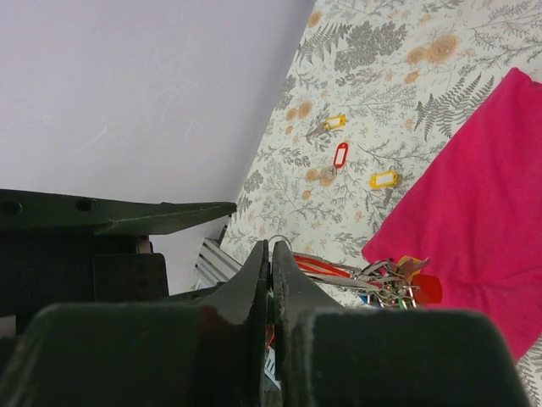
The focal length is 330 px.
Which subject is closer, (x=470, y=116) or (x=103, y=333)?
(x=103, y=333)

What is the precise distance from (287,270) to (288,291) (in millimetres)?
16

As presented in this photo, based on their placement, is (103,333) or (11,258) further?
(11,258)

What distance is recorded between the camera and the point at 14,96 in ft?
1.842

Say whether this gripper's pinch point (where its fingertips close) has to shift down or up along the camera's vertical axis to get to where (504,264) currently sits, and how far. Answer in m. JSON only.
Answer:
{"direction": "down", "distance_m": 0.043}

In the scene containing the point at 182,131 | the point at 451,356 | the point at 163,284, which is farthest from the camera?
the point at 182,131

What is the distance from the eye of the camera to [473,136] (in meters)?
0.417

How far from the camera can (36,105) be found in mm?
582

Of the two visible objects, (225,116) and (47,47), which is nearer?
(47,47)

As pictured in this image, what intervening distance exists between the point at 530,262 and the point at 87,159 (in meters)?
0.724

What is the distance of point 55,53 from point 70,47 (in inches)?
1.12

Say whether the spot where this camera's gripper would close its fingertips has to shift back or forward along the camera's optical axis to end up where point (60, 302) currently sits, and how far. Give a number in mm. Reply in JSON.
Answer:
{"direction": "forward", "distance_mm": 25}

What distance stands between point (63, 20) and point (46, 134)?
200mm

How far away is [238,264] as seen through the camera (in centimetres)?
71.8

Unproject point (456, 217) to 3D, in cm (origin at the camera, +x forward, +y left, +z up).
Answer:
(40.3, -22.3, -1.2)

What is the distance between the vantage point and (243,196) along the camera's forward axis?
78.1 cm

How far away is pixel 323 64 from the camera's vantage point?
69.6 cm

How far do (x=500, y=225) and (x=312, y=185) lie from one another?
12.69 inches

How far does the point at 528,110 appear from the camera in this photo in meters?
0.372

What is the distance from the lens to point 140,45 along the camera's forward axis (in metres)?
0.651

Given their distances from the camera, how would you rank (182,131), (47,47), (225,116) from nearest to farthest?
(47,47)
(182,131)
(225,116)

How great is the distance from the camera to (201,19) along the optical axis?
70.4 centimetres

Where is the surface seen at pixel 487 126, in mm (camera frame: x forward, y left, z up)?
(402, -262, 99)

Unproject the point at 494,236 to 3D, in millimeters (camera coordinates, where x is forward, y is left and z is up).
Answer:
(367, -247, -32)

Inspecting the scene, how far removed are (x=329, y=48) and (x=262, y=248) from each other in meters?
0.672

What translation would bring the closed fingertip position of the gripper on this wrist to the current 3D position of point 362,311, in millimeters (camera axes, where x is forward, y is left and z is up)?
(-115, -10, 8)

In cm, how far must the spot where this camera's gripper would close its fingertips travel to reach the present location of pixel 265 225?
54.5
